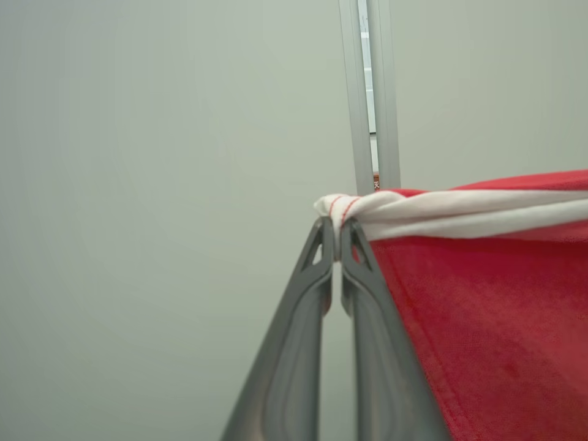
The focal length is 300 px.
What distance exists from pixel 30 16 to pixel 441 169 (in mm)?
722

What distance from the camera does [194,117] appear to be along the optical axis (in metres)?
0.504

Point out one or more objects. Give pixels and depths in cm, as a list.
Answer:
- grey metal post (386, 92): 47.5 cm

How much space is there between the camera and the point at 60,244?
552 millimetres

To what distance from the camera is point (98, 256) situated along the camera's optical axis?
0.553 m

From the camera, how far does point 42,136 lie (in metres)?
0.522

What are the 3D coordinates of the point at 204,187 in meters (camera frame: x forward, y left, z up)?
(0.523, 0.150, 0.058)

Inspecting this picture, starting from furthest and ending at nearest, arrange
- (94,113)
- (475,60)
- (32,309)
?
1. (32,309)
2. (94,113)
3. (475,60)

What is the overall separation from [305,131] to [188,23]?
25.2 cm

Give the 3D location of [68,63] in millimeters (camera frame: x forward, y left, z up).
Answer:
(498, 364, 255)

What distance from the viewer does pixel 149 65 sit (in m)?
0.494

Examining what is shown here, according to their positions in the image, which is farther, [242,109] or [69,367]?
[69,367]

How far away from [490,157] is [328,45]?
33.8 centimetres

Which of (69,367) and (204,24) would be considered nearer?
(204,24)

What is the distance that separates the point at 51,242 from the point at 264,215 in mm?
375

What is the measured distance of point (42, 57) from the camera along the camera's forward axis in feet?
1.631

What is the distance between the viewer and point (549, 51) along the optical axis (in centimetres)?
44.4

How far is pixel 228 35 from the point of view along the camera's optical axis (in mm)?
479
